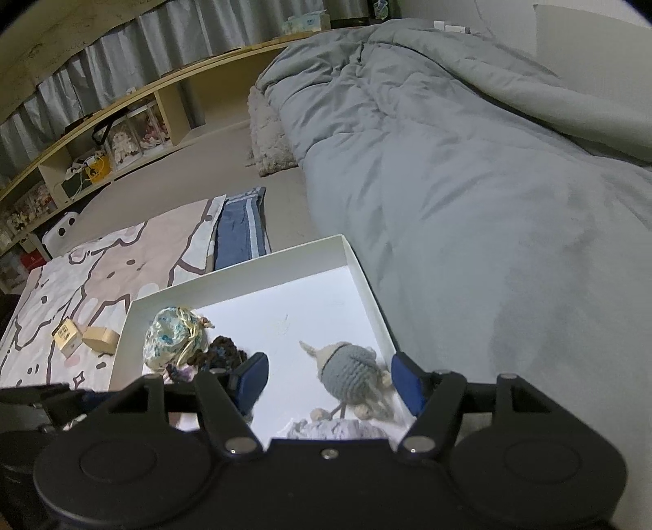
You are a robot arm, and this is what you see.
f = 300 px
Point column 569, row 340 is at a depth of 13.8 centimeters.
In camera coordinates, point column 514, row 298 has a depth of 16.8 centimeters.
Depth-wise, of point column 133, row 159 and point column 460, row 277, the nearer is point column 460, row 277.
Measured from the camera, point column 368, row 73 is 53.0 centimeters away.
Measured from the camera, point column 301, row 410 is 27.0 centimeters away.
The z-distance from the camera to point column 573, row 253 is 17.3 centimeters.
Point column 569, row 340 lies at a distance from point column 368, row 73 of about 62.2 centimeters.
